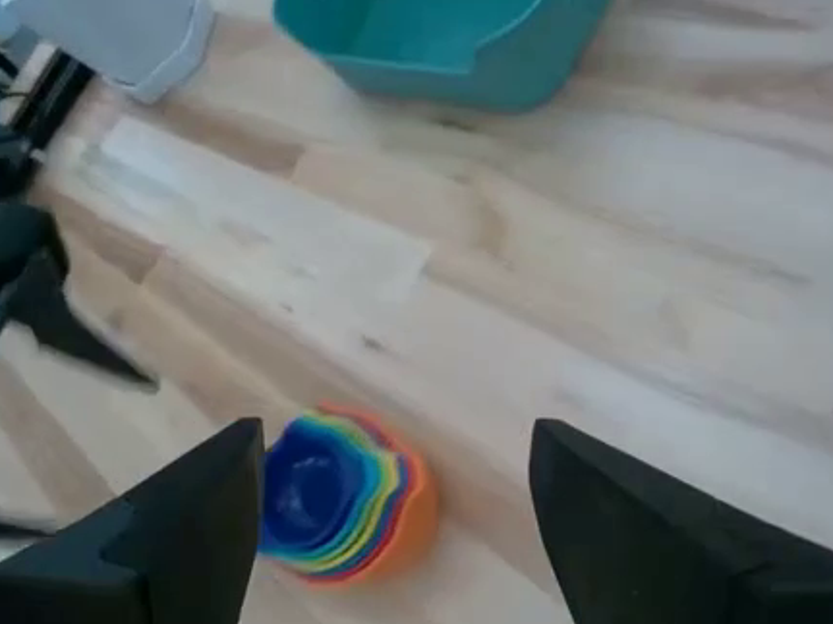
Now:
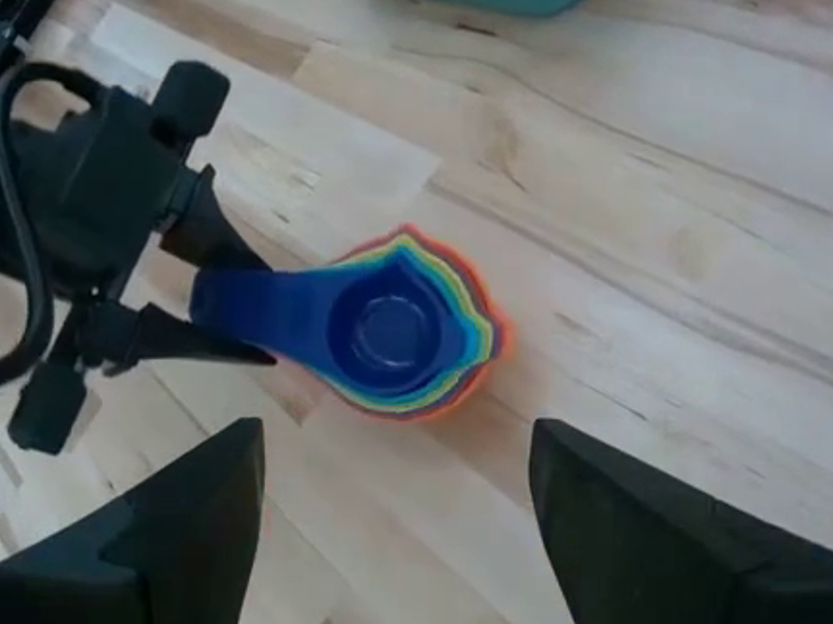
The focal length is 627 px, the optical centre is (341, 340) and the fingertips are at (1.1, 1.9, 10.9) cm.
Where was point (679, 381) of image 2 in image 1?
[675, 450]
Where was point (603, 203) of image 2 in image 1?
[589, 282]
